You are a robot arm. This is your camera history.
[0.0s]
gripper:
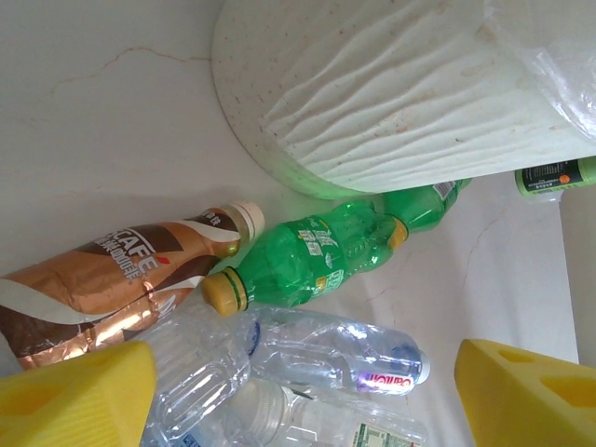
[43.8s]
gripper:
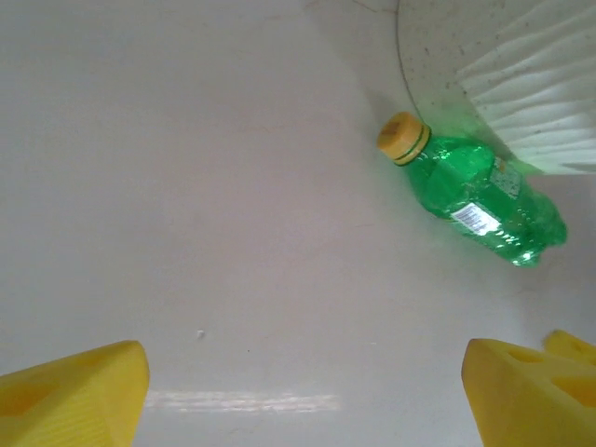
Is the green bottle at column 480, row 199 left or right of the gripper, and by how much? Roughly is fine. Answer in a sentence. The left/right displacement of the green bottle at column 480, row 199 relative to the tool tip is 12 centimeters to the right.
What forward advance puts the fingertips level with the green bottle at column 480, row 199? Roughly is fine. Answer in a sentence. Moving straight along its axis, the tool tip reaches the level of the green bottle at column 480, row 199 after 15 centimeters.
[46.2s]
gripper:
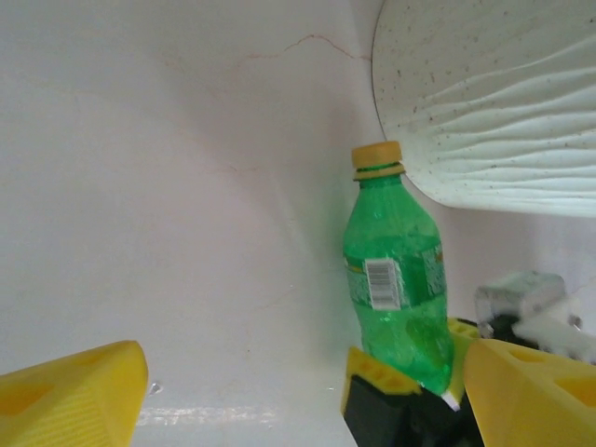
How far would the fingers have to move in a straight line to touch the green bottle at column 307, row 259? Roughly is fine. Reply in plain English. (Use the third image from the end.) Straight-line range from the fingertips to the green bottle at column 307, row 259: 16 centimeters.
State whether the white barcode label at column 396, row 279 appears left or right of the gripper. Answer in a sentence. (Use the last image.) Compared with the jaws, the white barcode label at column 396, row 279 is off to the right.
